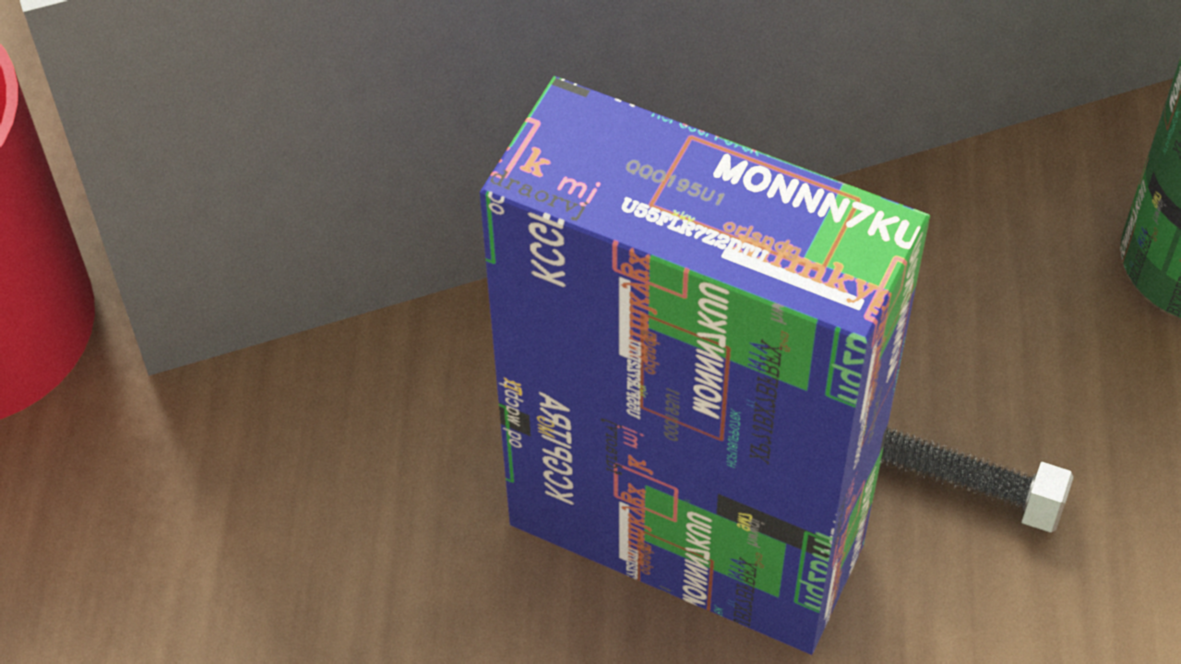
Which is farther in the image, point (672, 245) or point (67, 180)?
point (67, 180)

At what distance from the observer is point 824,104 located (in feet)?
2.240

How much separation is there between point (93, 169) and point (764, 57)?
20.1cm

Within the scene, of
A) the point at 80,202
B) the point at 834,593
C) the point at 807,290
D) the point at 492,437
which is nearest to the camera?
the point at 807,290

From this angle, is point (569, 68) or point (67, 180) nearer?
point (569, 68)

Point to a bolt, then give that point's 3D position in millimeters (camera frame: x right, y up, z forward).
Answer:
(986, 478), at (117, -43, 639)

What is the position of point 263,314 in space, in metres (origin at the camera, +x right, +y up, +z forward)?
(-0.101, 0.006, 0.672)

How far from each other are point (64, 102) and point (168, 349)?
0.123 metres

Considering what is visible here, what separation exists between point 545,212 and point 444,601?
17.1cm

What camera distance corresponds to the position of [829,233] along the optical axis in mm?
500

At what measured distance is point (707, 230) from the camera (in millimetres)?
501

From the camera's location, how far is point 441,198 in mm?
655

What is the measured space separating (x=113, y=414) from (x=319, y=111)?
13.1cm

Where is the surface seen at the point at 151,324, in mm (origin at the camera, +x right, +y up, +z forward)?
(-133, 2, 657)

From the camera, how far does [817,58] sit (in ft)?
2.172

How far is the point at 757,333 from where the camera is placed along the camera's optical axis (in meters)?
0.502

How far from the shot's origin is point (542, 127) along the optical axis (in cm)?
51.8

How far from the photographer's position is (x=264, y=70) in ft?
1.912
